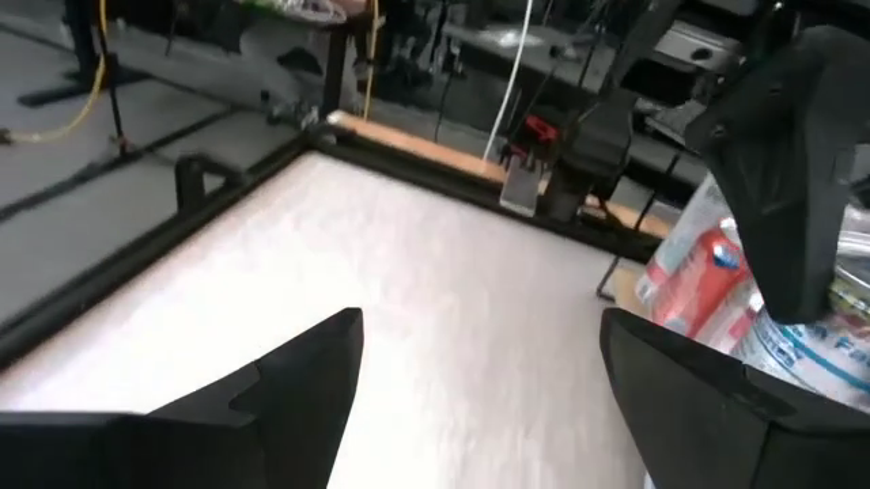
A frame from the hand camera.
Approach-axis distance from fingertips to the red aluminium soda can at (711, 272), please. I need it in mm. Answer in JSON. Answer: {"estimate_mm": 202}
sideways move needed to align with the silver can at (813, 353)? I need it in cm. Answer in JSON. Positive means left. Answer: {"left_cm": -15.7}
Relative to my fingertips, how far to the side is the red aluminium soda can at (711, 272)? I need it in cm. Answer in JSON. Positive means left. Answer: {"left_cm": -19.1}
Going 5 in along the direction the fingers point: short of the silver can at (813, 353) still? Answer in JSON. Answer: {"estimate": false}
